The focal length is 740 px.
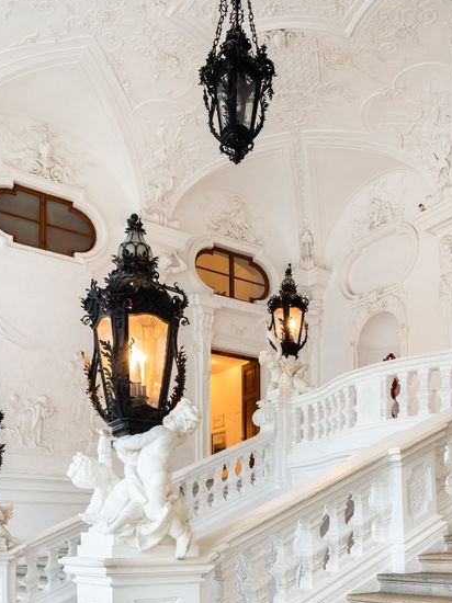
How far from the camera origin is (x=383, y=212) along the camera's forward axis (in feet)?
44.9

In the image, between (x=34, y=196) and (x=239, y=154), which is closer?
(x=239, y=154)

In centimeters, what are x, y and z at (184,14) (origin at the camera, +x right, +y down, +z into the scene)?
(-59, -419, 1088)

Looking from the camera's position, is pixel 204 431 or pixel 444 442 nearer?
pixel 444 442

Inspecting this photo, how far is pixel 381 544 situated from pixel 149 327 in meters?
2.25

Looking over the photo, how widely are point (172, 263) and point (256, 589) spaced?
29.9ft

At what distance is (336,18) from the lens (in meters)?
10.9

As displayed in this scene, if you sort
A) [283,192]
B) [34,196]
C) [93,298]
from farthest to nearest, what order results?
1. [283,192]
2. [34,196]
3. [93,298]

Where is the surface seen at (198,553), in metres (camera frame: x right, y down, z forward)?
(-0.14, 1.27, 3.74)

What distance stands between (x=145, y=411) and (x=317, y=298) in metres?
11.1

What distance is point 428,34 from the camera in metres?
11.0

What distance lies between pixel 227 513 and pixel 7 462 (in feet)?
11.8

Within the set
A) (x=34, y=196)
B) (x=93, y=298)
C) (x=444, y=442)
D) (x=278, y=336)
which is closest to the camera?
(x=93, y=298)

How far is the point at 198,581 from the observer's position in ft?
12.1

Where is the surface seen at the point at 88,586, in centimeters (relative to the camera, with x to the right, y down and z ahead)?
(-66, 138, 364)

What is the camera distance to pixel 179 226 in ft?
43.7

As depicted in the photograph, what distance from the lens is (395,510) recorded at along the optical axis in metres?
4.83

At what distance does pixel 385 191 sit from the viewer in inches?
542

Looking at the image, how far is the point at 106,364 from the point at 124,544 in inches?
34.6

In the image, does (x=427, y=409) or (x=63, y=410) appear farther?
(x=63, y=410)

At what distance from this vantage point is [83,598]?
368 cm

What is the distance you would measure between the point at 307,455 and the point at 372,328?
5.43 m

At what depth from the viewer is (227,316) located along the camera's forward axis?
13.8 m
